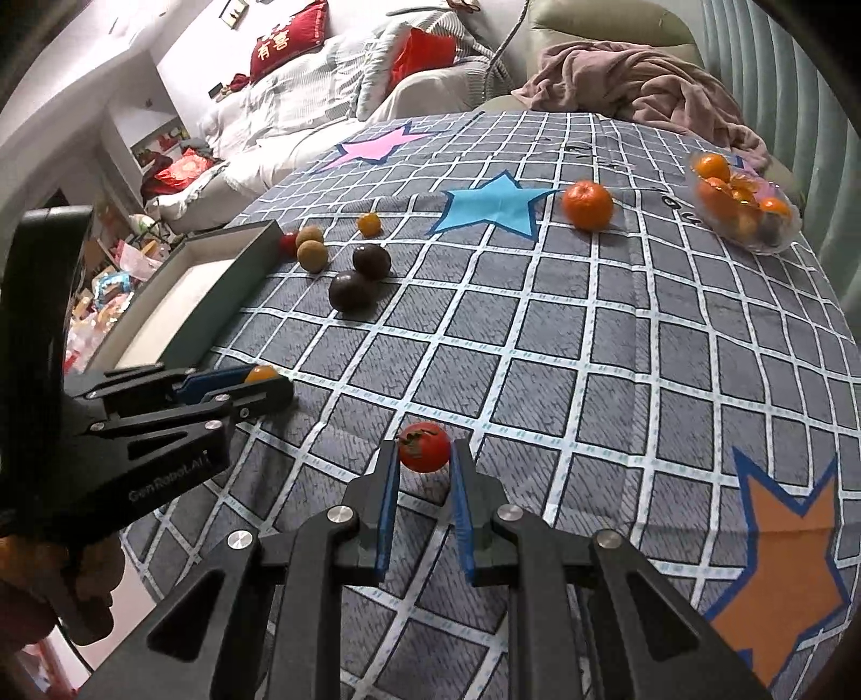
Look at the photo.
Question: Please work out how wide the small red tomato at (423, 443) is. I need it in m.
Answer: Looks like 0.018m.

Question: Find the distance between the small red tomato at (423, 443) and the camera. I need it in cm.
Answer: The camera is 11.2cm from the small red tomato at (423, 443).

